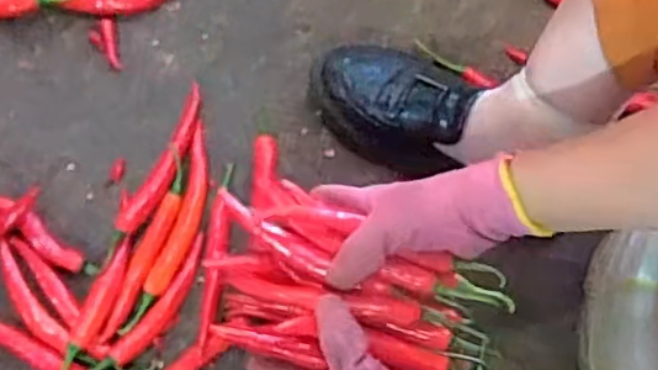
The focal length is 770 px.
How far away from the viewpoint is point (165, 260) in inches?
25.08

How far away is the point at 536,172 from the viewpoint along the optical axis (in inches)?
18.37

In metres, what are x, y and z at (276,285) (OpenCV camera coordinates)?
(-0.038, 0.073, 0.553)

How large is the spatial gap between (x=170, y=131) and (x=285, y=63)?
4.77 inches

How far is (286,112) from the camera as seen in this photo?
0.690 m

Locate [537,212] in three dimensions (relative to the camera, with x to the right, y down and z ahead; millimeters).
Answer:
(131, 17, 483)

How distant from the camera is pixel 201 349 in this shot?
61.3 cm

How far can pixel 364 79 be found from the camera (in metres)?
0.650

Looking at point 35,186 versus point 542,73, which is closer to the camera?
point 542,73

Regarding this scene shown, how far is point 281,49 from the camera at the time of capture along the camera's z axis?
707mm

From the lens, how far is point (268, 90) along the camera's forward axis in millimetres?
695

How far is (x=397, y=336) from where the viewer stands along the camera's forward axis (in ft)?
1.766

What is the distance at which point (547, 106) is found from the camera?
1.784 ft

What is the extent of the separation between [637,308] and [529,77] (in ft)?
0.582

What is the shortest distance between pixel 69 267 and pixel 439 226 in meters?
0.319

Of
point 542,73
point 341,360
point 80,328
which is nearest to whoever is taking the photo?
point 341,360

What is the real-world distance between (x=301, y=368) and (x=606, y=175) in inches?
9.42

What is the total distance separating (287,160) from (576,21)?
267mm

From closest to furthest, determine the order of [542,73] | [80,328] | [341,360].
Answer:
[341,360] → [542,73] → [80,328]

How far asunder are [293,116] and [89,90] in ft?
0.608

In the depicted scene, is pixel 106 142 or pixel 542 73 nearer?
pixel 542 73

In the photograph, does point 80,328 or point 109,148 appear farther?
point 109,148

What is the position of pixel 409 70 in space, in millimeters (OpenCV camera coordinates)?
(68, -96, 653)
